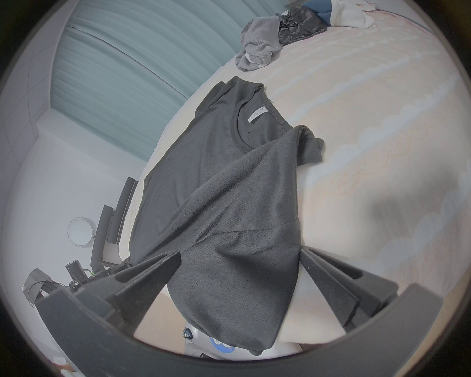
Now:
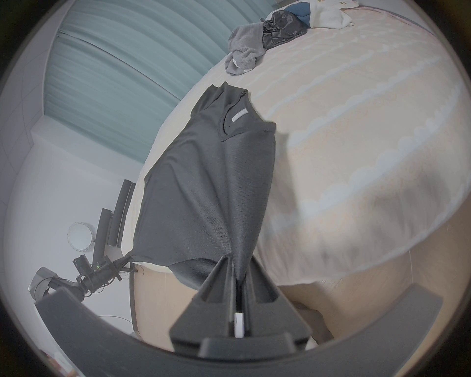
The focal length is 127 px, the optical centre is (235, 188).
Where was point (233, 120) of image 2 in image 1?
[250, 120]
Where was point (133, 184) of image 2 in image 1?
[136, 182]
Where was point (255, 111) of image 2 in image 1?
[277, 109]
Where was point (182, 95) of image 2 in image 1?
[189, 94]
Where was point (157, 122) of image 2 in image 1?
[163, 121]
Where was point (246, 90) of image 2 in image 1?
[261, 85]
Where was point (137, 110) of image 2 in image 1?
[143, 107]
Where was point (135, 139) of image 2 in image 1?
[140, 137]
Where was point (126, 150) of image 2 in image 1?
[131, 147]
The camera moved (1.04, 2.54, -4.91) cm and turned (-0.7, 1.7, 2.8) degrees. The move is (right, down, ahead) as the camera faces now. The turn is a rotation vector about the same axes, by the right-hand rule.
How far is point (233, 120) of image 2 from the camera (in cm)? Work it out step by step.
Same point in image 1: (250, 120)
Lens distortion: too large to triangulate
Estimated depth ≈ 20.7 cm
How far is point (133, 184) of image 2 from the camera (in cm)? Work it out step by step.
Same point in image 1: (136, 182)
Lens distortion: too large to triangulate
Estimated depth ≈ 198.9 cm
